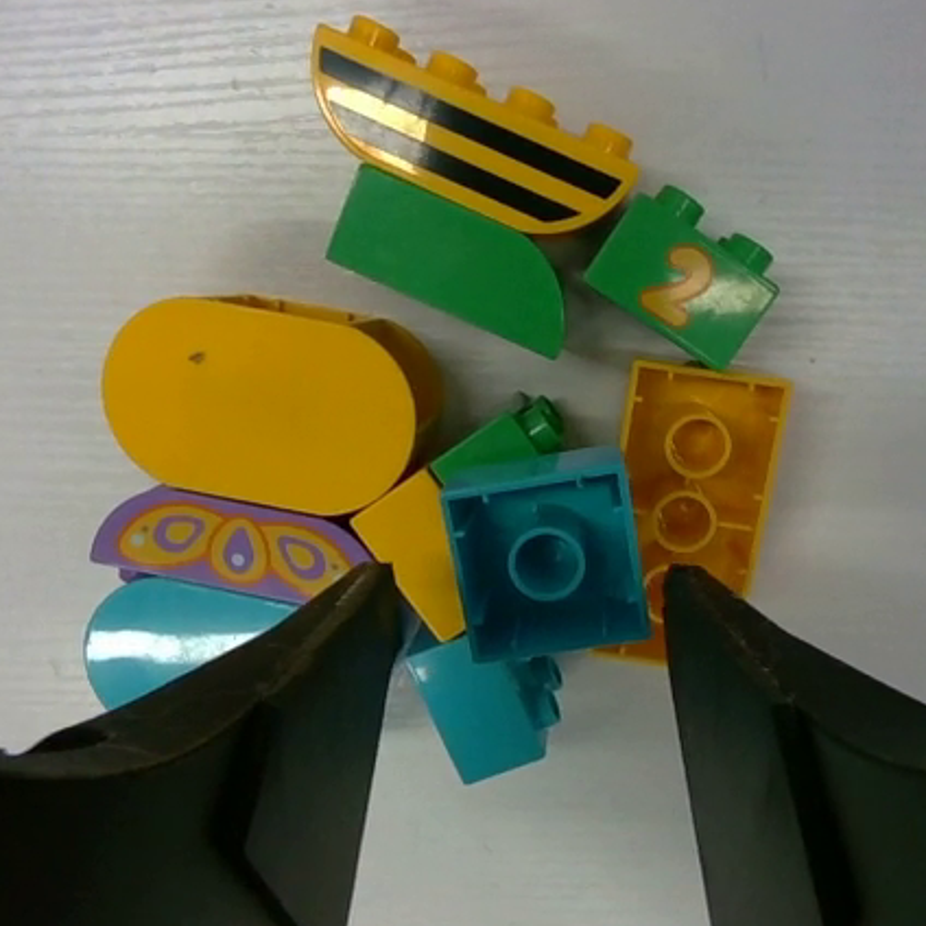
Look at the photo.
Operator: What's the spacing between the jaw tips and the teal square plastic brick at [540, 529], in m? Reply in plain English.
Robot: The teal square plastic brick at [540, 529] sits 0.010 m from the gripper's fingertips.
